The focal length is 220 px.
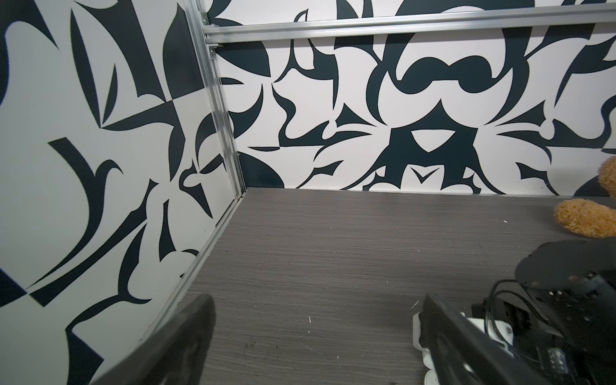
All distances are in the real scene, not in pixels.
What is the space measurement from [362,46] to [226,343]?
633mm

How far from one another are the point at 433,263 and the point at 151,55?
679mm

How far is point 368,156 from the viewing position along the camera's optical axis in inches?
25.89

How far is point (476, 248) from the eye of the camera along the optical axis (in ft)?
1.572

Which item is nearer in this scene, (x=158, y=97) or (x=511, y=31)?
(x=158, y=97)

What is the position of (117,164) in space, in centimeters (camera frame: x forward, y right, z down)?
(35.2, -32.8, -3.0)

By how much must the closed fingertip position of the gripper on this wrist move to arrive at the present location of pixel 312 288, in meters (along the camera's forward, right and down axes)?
(0.319, -0.007, 0.137)

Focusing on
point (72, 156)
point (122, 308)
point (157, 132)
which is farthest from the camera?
point (157, 132)

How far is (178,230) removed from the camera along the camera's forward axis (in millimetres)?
490

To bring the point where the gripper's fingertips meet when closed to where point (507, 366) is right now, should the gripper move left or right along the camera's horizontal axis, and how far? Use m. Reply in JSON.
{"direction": "right", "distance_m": 0.052}

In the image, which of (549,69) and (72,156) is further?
(549,69)

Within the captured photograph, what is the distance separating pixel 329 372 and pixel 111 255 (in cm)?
38.2

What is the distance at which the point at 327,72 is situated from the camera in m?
0.558

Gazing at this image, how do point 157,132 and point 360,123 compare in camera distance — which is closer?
point 157,132

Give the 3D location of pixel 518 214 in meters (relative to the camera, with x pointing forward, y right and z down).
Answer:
(0.558, 0.525, 0.076)

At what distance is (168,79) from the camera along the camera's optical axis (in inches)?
17.54

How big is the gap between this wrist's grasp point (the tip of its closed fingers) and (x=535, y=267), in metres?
0.194

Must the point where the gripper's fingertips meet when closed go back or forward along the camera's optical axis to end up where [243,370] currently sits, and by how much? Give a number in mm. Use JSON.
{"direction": "forward", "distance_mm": 219}

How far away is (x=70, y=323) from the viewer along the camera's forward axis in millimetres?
298

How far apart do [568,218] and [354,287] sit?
49.7 cm

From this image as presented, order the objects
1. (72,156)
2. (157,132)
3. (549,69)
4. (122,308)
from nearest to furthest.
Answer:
(72,156) → (122,308) → (157,132) → (549,69)

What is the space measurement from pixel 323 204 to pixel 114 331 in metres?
0.478

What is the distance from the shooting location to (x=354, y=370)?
309 mm

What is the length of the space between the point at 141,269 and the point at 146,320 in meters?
0.096

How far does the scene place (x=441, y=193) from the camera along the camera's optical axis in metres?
0.690

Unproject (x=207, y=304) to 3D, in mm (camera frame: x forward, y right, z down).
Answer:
(90, -46, 48)

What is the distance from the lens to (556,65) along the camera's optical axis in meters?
0.508
